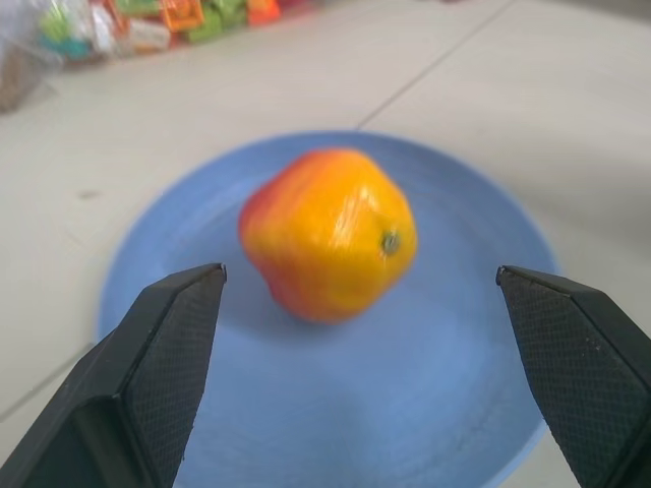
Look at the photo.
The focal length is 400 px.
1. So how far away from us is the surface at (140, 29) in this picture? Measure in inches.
15.0in
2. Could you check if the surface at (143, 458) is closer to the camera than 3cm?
no
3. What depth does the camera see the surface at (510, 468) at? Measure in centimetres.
13.6cm
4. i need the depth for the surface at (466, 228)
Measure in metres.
0.223m
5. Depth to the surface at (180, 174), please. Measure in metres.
0.288m
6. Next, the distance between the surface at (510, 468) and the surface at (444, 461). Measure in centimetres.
2.4cm
